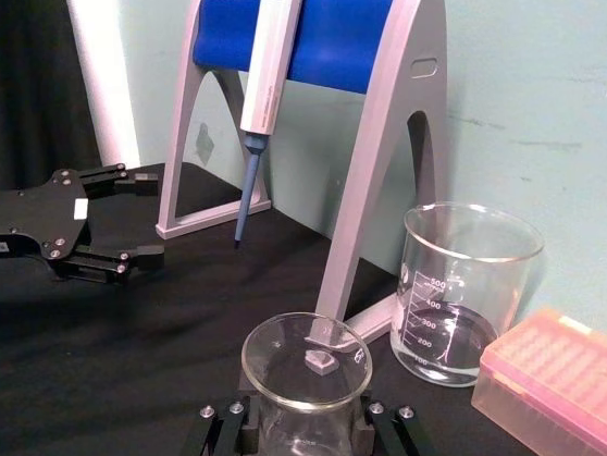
Relative to the camera, is the point at column 165, row 225 farther off than the point at column 396, row 136? True or false?
true
Could you estimate how far the point at column 151, row 335 is from the camera? A rough figure will do.
Maybe 37cm.
The point at column 151, row 335 from the point at column 8, row 169, distance? A rough figure will do.
roughly 70cm
The point at column 387, row 278 — depth? A rough figure will do.
Looks like 46cm.
If I'm looking through this camera, how far away is the point at column 386, row 298? A rough figure will do.
Depth: 40cm.
How far is the point at column 8, row 169 from me, looking through this camera? A rough figure will do.
The point at column 8, row 169 sits about 84cm away.
Checking: how far is the point at column 448, row 106 from my camera right now? A rough figure will do.
Approximately 37cm.
